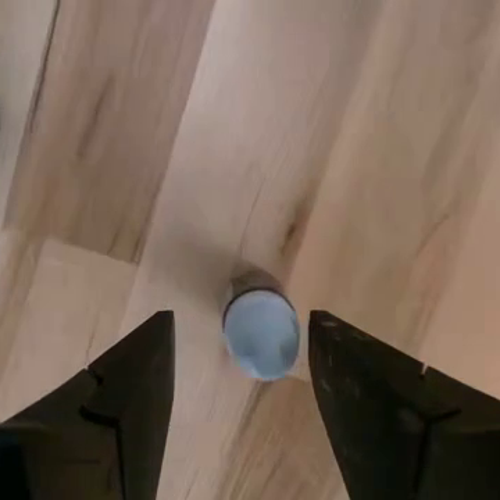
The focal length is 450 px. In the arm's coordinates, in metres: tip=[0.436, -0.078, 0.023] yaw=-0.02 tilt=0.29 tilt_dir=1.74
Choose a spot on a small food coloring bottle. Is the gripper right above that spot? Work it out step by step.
Small food coloring bottle: at (259, 331)
Where the gripper would land: (244, 327)
Offset right in the picture: about 0.003 m
Offset up in the picture: about 0.001 m
Picture right, in the arm's axes = (cos(yaw), sin(yaw)) = (cos(-0.02), sin(-0.02)) = (1.000, -0.020)
Picture up, in the arm's axes = (-sin(yaw), cos(yaw)) = (0.020, 1.000)
Move = offset right * picture right + offset up * picture up = 0.003 * (1.000, -0.020) + 0.001 * (0.020, 1.000) = (0.003, 0.001) m
Target = tip + move = (0.436, -0.078) + (0.003, 0.001) = (0.439, -0.077) m
Length of the move = sqrt(0.003^2 + 0.001^2) = 0.003 m
Lined up (within 0.02 m)? 0.003 < 0.02, so yes
